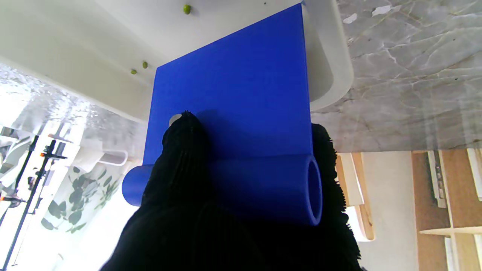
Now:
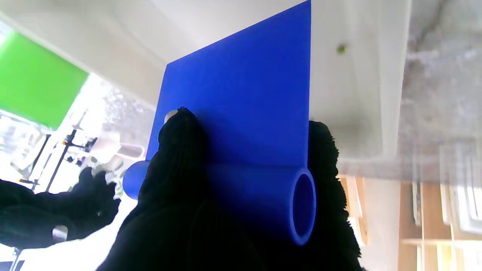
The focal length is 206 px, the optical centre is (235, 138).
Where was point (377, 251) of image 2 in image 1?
[387, 248]
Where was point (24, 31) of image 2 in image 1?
out of view
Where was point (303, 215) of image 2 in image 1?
on the gripper
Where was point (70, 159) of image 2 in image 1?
[52, 171]
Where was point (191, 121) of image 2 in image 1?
on the gripper
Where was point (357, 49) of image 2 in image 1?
out of view
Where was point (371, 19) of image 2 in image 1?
out of view
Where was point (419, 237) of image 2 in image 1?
[446, 222]
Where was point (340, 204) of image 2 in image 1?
on the gripper
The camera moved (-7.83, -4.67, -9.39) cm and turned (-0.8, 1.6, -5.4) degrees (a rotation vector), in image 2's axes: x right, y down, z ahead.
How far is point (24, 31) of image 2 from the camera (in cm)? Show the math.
Same point in image 1: out of view, so can't triangulate
Estimated depth ~ 14.9 cm
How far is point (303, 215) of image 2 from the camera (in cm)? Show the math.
Same point in image 1: it moves with the camera, so can't triangulate
Estimated depth ~ 7.7 cm
